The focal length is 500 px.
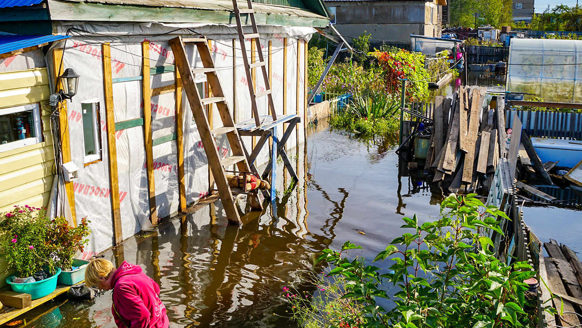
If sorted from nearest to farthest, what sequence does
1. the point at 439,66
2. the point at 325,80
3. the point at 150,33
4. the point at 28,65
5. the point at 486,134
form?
1. the point at 28,65
2. the point at 150,33
3. the point at 486,134
4. the point at 325,80
5. the point at 439,66

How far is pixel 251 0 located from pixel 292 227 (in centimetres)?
541

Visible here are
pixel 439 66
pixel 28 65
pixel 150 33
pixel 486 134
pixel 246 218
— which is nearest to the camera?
pixel 28 65

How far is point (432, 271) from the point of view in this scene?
12.8 ft

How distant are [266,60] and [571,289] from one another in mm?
8548

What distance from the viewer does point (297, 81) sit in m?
14.4

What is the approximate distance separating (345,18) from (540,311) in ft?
114

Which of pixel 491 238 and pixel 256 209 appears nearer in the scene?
pixel 491 238

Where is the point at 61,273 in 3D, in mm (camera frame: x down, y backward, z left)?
(1317, -6194, 2775)

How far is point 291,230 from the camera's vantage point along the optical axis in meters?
8.52

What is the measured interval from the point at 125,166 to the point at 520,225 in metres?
5.48

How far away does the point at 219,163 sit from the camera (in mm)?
8289

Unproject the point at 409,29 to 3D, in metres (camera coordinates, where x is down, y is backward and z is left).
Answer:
(-9.52, -35.27, -8.45)

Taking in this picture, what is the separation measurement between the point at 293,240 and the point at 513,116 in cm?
895

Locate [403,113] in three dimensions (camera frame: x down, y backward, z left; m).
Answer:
(-1.39, -13.84, -3.13)

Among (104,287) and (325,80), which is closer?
(104,287)

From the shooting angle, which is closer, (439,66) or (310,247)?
(310,247)

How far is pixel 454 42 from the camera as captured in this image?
3423 centimetres

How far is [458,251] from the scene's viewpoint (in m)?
3.70

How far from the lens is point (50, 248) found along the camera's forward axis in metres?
5.91

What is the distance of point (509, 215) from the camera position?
630 cm

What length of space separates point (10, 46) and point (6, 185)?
1560 mm

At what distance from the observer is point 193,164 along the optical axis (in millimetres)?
9457
